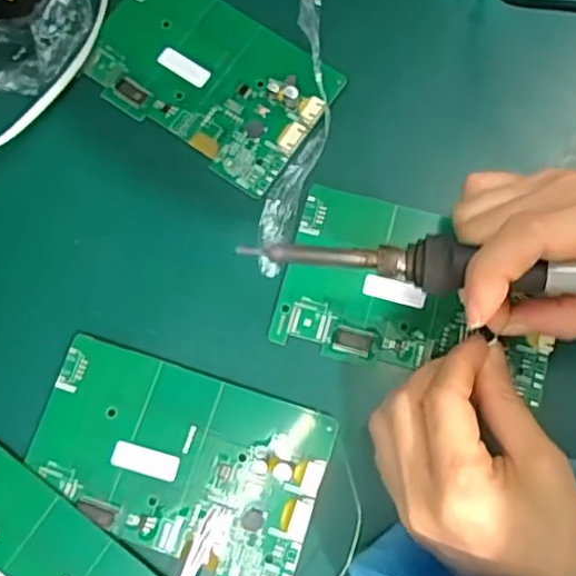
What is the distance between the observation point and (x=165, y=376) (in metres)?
0.322

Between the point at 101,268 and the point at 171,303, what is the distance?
1.58 inches

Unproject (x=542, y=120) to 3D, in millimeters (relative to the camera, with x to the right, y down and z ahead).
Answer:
(135, -89, 335)

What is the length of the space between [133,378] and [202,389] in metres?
0.033

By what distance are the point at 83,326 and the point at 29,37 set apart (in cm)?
16.5

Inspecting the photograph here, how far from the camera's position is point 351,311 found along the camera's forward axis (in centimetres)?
32.2

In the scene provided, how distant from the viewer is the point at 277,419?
1.030ft

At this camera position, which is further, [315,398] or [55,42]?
[55,42]

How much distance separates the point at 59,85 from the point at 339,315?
7.62 inches

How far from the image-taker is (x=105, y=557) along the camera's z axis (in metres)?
0.308

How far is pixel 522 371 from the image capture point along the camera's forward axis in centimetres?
31.0

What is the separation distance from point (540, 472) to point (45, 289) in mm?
243

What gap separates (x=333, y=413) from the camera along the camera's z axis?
0.312 meters

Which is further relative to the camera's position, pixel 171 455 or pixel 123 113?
pixel 123 113

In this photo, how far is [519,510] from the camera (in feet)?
0.789

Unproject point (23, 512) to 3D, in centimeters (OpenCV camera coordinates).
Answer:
(-11.7, 9.9, 31.5)

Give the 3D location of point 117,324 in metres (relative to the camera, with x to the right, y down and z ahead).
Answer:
(-0.082, 0.017, 0.330)

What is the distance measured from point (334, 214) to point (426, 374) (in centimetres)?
9.7

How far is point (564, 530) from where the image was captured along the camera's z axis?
24.3 centimetres

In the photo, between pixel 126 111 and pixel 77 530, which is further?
pixel 126 111

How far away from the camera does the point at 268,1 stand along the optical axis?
0.359 m
